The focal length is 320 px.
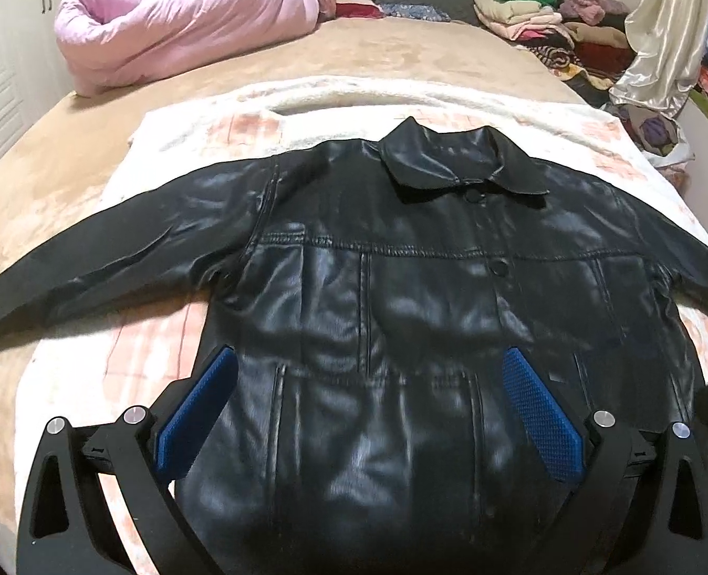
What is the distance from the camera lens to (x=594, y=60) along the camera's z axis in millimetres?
1002

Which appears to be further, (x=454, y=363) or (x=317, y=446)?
(x=454, y=363)

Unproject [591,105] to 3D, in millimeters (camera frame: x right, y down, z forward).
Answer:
(1242, -927, 1148)

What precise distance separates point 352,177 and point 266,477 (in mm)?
283

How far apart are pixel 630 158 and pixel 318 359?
69.9cm

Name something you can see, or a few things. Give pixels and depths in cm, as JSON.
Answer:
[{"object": "pink quilt", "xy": [179, 39], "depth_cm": 58.4}, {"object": "black jacket", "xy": [400, 304], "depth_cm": 24.2}, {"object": "bed", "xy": [410, 58], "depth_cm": 68.6}]

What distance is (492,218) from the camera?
29.9 cm

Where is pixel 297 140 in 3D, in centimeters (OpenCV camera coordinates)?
(-7.6, -18.9, 38.7)

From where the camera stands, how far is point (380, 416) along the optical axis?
186mm

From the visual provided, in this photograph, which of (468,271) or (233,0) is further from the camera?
(233,0)

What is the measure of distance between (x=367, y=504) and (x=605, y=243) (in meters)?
0.334

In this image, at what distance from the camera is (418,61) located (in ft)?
2.205

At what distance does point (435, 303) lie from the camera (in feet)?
0.801

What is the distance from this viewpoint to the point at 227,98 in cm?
46.5

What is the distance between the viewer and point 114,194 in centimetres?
33.4

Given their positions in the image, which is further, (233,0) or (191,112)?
(233,0)

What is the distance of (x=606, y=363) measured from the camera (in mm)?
201

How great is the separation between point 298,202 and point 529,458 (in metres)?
0.283
